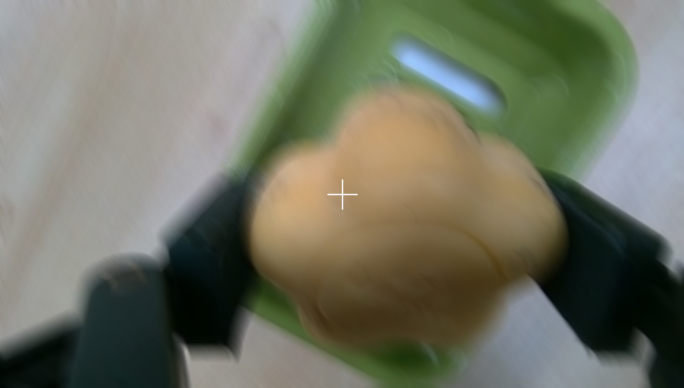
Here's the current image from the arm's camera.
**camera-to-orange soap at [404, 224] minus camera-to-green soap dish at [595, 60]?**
About -5.0 cm.

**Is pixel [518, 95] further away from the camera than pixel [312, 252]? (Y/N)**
Y.

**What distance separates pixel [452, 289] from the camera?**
About 6.3 cm.

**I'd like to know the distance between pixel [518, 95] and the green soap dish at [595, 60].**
About 2.4 cm.

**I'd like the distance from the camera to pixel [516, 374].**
About 14.9 cm.

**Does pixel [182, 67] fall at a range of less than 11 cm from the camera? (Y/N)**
N.

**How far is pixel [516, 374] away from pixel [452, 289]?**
About 11.5 cm.

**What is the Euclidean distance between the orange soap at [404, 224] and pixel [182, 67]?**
About 12.5 cm.

